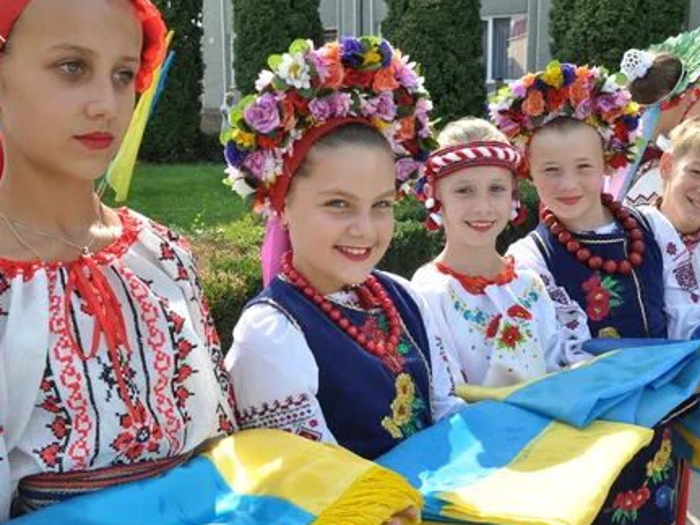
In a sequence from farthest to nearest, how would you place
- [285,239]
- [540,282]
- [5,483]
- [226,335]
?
[226,335] → [540,282] → [285,239] → [5,483]

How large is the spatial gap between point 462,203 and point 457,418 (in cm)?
76

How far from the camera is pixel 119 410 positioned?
56.6 inches

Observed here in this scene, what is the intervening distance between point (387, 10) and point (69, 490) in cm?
1772

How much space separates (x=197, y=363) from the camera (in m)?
1.59

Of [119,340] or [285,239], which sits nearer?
[119,340]

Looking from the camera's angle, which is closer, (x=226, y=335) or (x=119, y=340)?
(x=119, y=340)

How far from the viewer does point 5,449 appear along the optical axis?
135cm

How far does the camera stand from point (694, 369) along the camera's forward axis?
224cm

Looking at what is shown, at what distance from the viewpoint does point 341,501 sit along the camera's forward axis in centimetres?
141

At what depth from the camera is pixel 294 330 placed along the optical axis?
182 centimetres

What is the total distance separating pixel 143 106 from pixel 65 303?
0.83 metres

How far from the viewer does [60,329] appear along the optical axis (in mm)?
1395

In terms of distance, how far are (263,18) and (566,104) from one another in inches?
586

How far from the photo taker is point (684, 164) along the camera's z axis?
2992mm

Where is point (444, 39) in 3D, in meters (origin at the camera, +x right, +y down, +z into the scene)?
(1.91, -4.51, 15.57)

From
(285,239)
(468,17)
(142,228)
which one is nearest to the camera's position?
(142,228)

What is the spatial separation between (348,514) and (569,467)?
0.59 m

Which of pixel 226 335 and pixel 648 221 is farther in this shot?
pixel 226 335

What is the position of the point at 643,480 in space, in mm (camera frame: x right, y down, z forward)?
(964, 714, 2495)

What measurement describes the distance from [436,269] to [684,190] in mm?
1150

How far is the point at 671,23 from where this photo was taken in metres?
13.9

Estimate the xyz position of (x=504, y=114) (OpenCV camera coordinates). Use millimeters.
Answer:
(569, -545, 2829)
